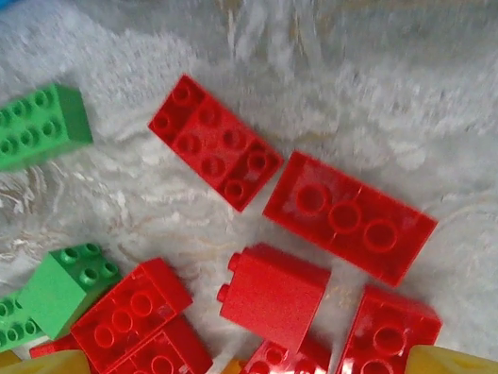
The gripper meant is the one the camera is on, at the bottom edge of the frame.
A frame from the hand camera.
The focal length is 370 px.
The separation between the fingertips and the red brick @ x=273, y=294 measures 6.5 cm.
